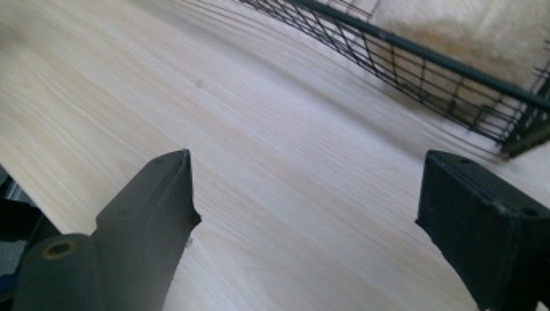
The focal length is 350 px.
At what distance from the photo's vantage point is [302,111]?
0.204m

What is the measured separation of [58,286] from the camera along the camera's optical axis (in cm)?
5.4

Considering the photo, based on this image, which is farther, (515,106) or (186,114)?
(186,114)

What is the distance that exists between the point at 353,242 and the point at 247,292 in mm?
68

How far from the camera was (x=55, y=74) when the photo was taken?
0.967 ft

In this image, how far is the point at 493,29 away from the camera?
4.58 inches

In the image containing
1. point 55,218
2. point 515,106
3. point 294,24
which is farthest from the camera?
point 55,218

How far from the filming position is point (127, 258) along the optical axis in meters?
0.067

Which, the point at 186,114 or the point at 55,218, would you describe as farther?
the point at 55,218

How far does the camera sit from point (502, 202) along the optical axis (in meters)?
0.068

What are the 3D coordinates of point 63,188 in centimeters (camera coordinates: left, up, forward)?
(16.4, -2.5, 26.9)

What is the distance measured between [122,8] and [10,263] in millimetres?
1287

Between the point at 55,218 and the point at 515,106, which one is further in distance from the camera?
the point at 55,218

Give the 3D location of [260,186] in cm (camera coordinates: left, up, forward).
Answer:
(0.8, -1.8, 20.7)

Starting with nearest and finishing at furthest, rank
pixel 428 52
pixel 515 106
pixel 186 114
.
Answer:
1. pixel 428 52
2. pixel 515 106
3. pixel 186 114

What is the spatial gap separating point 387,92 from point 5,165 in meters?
0.319

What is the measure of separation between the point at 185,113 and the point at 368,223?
0.138 metres

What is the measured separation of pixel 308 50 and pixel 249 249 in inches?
4.84

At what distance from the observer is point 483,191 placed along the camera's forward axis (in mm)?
73

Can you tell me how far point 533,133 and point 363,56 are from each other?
0.098m

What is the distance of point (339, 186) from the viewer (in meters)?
0.190

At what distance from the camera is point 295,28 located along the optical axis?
8.40 inches

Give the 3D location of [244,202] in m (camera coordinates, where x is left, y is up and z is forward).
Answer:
(0.018, -0.028, 0.210)
